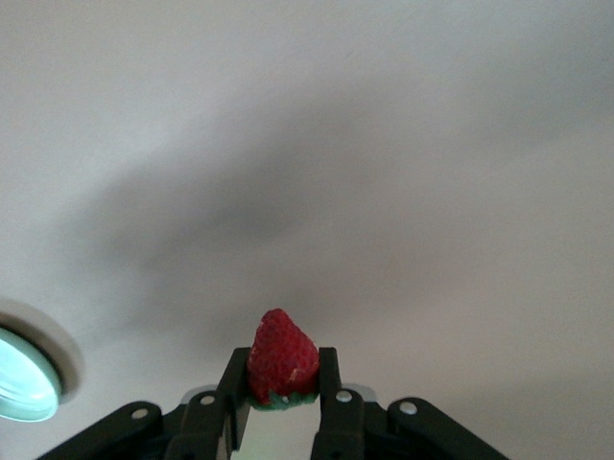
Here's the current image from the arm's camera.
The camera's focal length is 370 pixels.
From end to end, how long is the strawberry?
3.8 cm
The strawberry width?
2.7 cm
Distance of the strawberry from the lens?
13.7 cm
